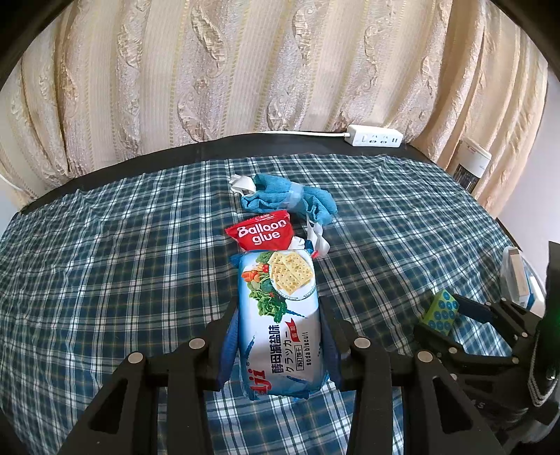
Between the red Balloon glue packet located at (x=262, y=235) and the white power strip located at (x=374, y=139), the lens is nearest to the red Balloon glue packet.
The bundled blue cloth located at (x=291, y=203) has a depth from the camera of twenty-two centimetres.
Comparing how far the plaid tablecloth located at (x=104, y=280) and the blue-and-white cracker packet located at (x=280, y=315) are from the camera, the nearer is the blue-and-white cracker packet.
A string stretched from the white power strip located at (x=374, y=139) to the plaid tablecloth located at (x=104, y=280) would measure fifty-seven centimetres.
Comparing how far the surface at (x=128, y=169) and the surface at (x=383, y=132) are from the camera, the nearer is the surface at (x=128, y=169).
